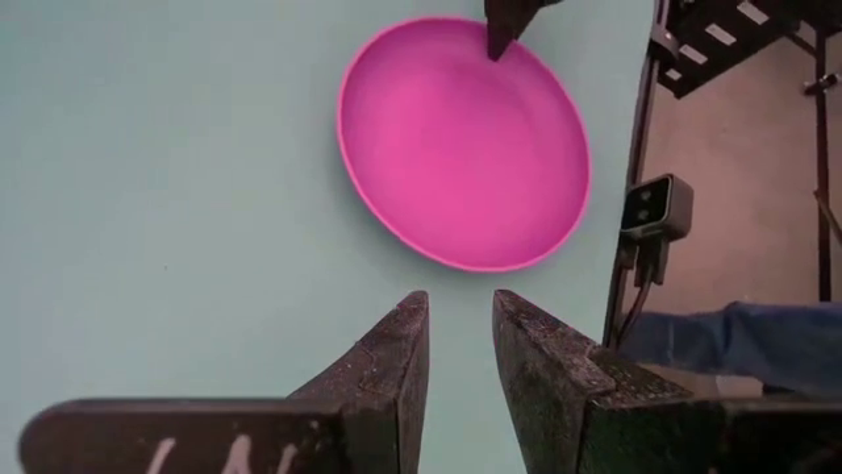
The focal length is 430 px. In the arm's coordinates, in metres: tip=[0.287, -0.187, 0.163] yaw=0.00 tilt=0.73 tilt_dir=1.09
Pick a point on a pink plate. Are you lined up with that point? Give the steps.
Pink plate: pixel (461, 129)
Spot straight below the gripper: (340, 345)
Error right in the image: about 0.079 m
Error up in the image: about 0.156 m
Image right, in the arm's axes = (cos(yaw), sin(yaw)) = (cos(0.00), sin(0.00)) = (1.000, 0.000)
Image up, in the arm's axes = (-sin(yaw), cos(yaw)) = (0.000, 1.000)
Move = error right * image right + error up * image up = 0.079 * (1.000, 0.000) + 0.156 * (0.000, 1.000) = (0.079, 0.156) m
Target = tip + move = (0.287, -0.187) + (0.079, 0.156) = (0.366, -0.031) m
Length of the move = sqrt(0.079^2 + 0.156^2) = 0.175 m
Lined up (within 0.02 m)? 0.175 >= 0.02, so no
